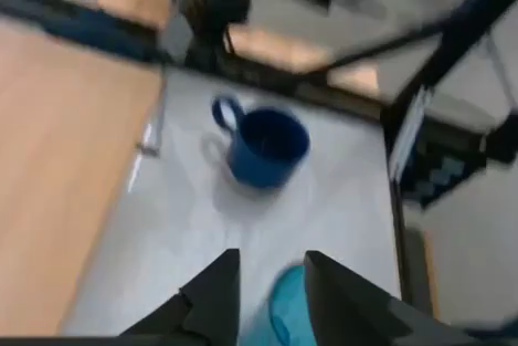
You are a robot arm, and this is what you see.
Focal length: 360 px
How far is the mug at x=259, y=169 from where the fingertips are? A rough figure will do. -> Roughly 15 in.
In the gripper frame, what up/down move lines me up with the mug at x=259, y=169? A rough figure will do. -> Down: 3 in.
